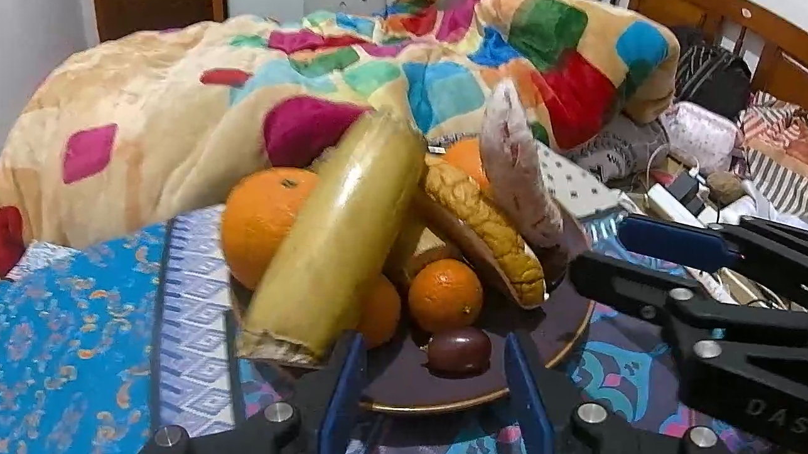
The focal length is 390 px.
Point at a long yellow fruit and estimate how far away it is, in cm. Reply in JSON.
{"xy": [308, 297], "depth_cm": 11.5}
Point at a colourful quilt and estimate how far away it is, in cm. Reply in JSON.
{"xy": [144, 130], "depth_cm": 36.1}
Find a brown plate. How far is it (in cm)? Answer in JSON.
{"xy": [402, 387], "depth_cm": 14.4}
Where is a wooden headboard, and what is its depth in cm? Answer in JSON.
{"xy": [716, 9], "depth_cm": 85.1}
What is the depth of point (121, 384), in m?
0.136
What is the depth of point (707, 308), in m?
0.094
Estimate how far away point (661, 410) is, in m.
0.154
